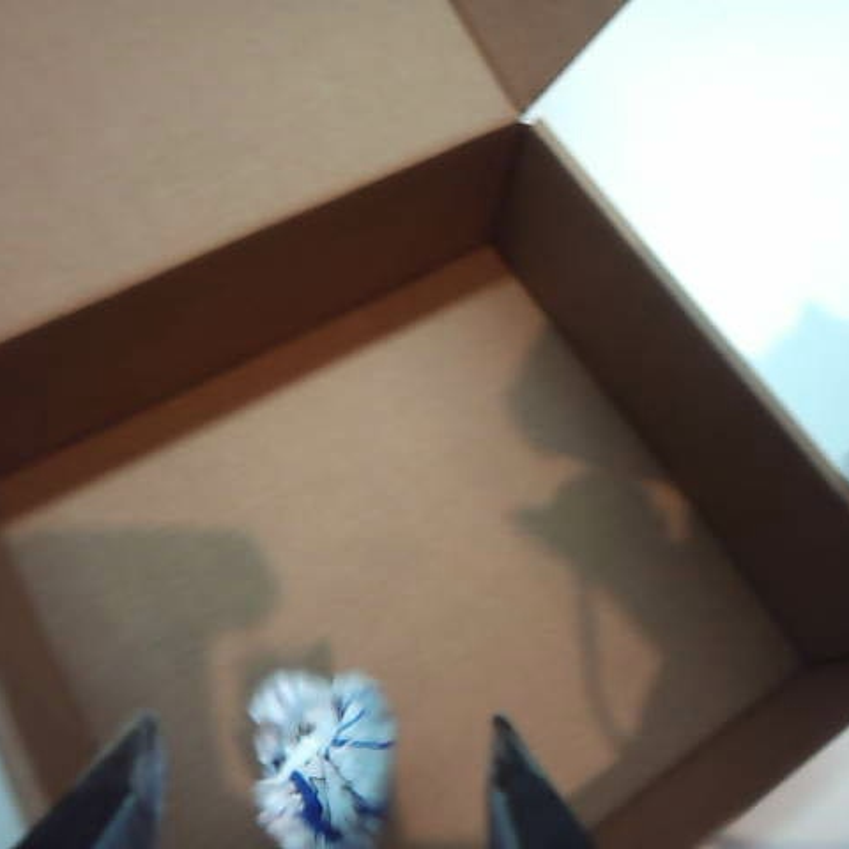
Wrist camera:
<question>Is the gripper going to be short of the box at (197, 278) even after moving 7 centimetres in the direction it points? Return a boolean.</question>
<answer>True</answer>
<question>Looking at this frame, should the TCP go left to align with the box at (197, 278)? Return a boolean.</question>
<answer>True</answer>
